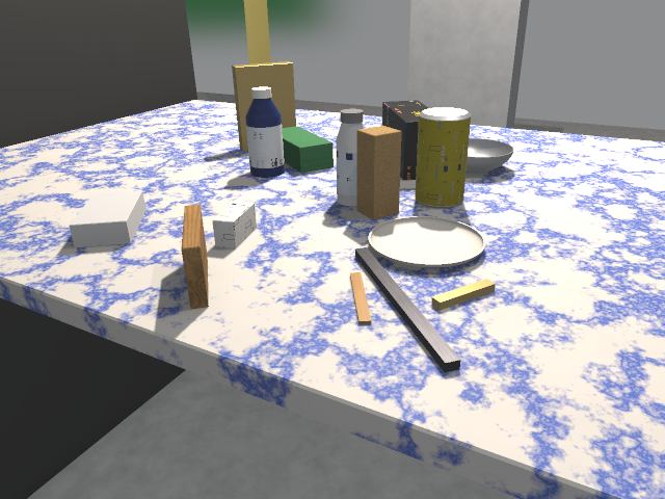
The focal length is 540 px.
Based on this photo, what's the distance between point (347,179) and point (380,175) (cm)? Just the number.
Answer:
6.6
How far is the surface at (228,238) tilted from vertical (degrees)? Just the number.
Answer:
0
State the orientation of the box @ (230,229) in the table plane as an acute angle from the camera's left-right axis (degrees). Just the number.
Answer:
75
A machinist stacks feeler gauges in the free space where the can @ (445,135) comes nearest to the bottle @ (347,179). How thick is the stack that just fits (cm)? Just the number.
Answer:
6.6
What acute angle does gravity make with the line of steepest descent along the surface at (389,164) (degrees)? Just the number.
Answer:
0
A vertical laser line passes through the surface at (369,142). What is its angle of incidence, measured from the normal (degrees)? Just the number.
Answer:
90
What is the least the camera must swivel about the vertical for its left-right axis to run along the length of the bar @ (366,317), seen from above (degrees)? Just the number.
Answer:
87
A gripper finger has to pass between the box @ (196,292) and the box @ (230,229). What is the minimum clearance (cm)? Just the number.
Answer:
2.5
